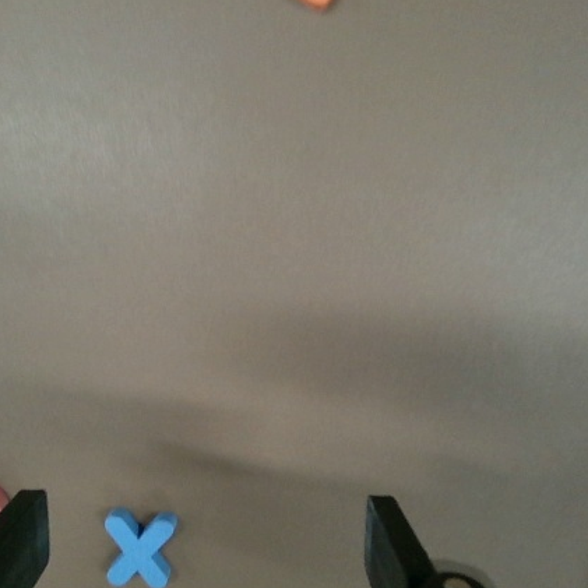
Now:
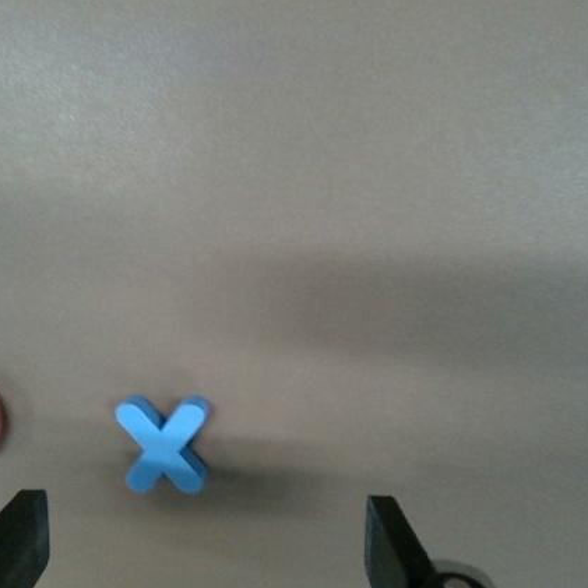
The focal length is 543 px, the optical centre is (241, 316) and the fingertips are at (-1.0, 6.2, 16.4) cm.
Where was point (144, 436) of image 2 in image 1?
[125, 542]
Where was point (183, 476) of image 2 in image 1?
[153, 576]
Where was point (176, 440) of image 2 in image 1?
[150, 547]
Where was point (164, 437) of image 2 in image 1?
[140, 544]
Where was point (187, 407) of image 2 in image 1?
[161, 521]
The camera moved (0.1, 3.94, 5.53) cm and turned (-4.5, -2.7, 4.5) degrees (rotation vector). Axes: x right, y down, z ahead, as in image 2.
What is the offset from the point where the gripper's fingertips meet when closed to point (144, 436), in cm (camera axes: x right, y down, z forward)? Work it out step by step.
Same point in image 1: (125, 542)
Lens distortion: small
Without the rotation = (125, 542) rotated by (4.5, 2.7, -4.5) degrees = (170, 499)
Shift in y = 499 - 436 = 63 px
Pixels from centre = 499 - 316 = 183 px
Depth = (focal length * move down - pixels from centre * move ahead) / shift = (543 * 3.94 - 183 * 5.53) / 63 = (2139.42 - 1011.99) / 63 = 1127.43 / 63 = 17.9 cm
Right of the camera = (x - centre x) * depth / focal length = (144 - 241) * 17.9 / 543 = -3.2 cm
Down from the camera = (y - centre y) * depth / focal length = (436 - 316) * 17.9 / 543 = 4.0 cm
From the fingertips = (right, down, depth) - fingertips = (-3.2, 4.0, 17.9) - (-1.0, 6.2, 16.4) = (-2.2, -2.2, 1.5) cm
Would closing now pinch that exact spot? no
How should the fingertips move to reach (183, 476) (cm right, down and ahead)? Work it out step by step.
Same point in image 1: (153, 576)
Lens distortion: small
Without the rotation = (153, 576) rotated by (4.5, 2.7, -4.5) degrees = (200, 529)
Shift in y = 529 - 476 = 53 px
Pixels from centre = 529 - 316 = 213 px
Depth = (focal length * move down - pixels from centre * move ahead) / shift = (543 * 3.94 - 213 * 5.53) / 53 = (2139.42 - 1177.89) / 53 = 961.53 / 53 = 18.1 cm
Right of the camera = (x - centre x) * depth / focal length = (183 - 241) * 18.1 / 543 = -1.9 cm
Down from the camera = (y - centre y) * depth / focal length = (476 - 316) * 18.1 / 543 = 5.3 cm
From the fingertips = (right, down, depth) - fingertips = (-1.9, 5.3, 18.1) - (-1.0, 6.2, 16.4) = (-0.9, -0.9, 1.7) cm
Would closing now pinch that exact spot? no
